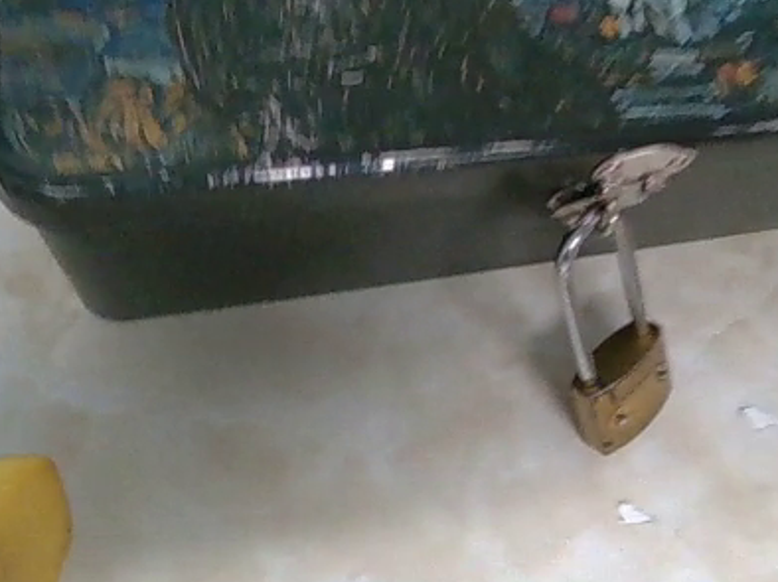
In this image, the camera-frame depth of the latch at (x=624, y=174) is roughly 162 mm.
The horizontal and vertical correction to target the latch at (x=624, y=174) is 36 mm to the right and 9 mm up.
